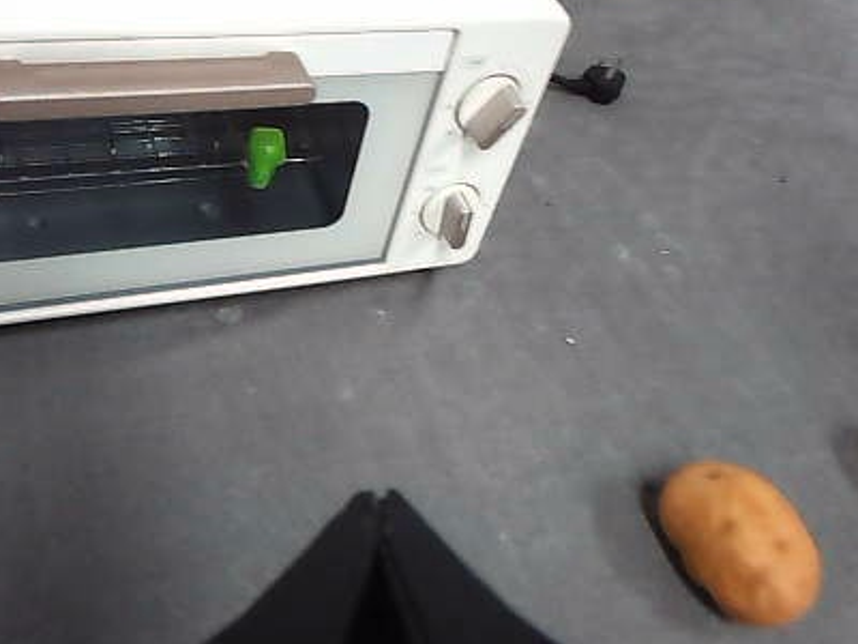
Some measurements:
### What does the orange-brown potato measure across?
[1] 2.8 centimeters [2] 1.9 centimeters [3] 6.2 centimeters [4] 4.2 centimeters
[3] 6.2 centimeters

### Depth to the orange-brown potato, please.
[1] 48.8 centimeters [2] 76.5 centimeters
[1] 48.8 centimeters

